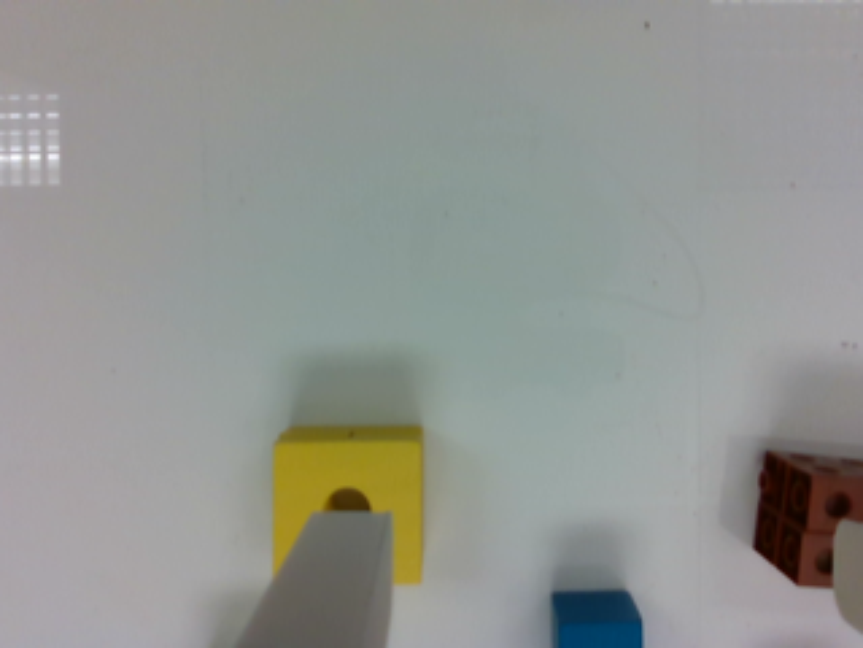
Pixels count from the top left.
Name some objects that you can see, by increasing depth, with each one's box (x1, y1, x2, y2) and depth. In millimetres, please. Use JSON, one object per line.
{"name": "brown cube block", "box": [761, 451, 863, 532], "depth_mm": 271}
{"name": "brown cube block", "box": [777, 521, 833, 589], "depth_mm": 272}
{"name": "yellow block", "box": [272, 427, 423, 583], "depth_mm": 278}
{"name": "blue cube", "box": [553, 591, 642, 648], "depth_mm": 284}
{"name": "brown cube block", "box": [752, 502, 779, 564], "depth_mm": 299}

